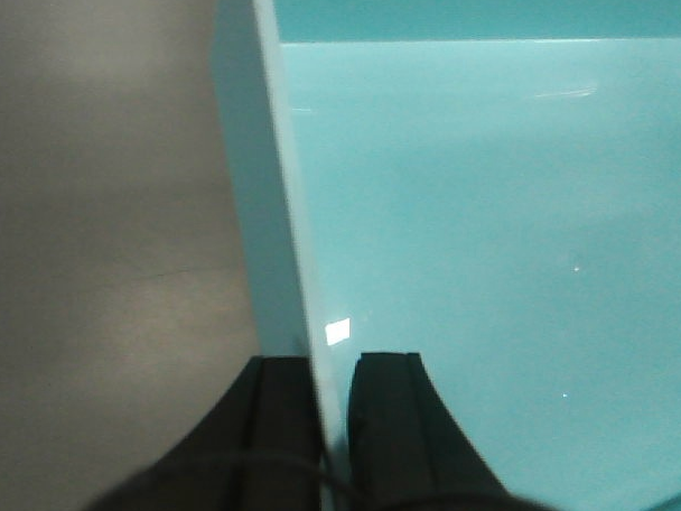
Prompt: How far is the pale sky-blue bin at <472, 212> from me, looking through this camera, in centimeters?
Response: 22.8cm

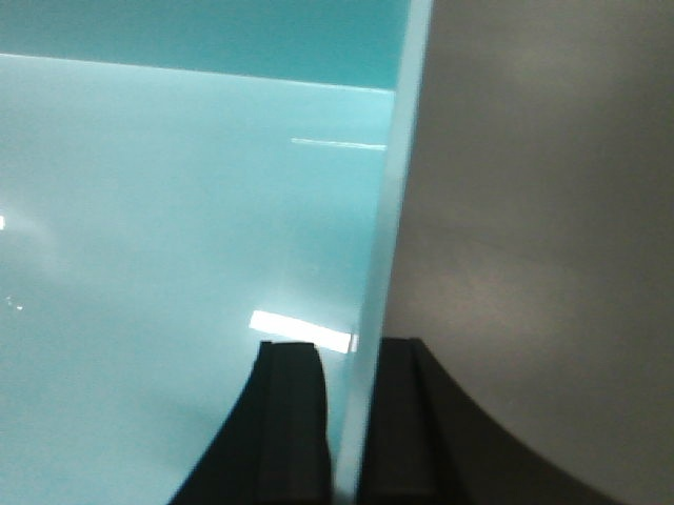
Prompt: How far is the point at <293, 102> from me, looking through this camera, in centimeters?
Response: 21.3cm

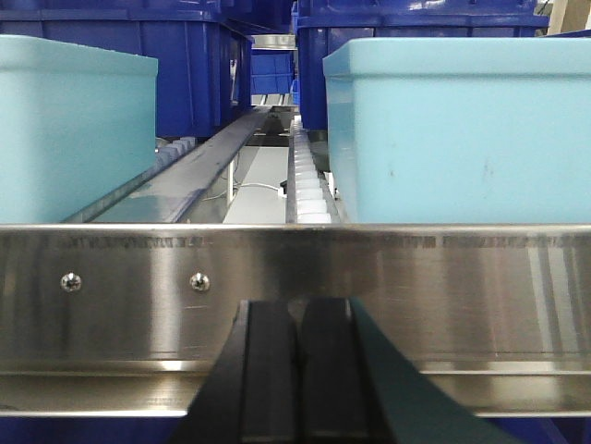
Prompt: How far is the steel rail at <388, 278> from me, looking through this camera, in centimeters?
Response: 23.1cm

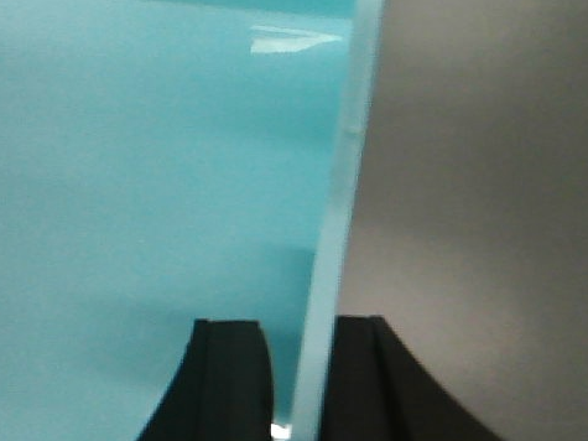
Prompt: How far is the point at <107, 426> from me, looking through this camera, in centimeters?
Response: 19.5cm

